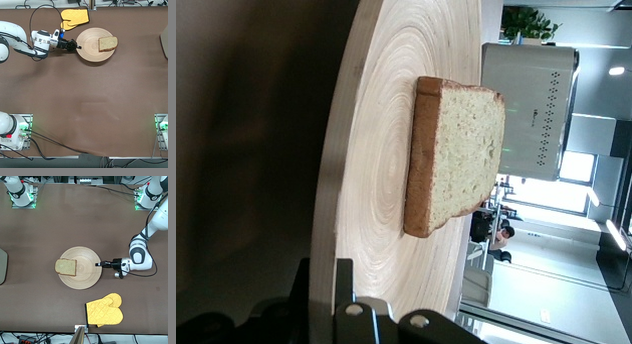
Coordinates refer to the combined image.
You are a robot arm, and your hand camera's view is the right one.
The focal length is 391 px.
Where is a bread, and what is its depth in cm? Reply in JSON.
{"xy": [453, 153], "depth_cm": 28.8}
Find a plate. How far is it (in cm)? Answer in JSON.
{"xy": [400, 40], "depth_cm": 21.7}
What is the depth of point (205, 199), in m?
0.126
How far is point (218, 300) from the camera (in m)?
0.139
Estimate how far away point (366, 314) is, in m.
0.115
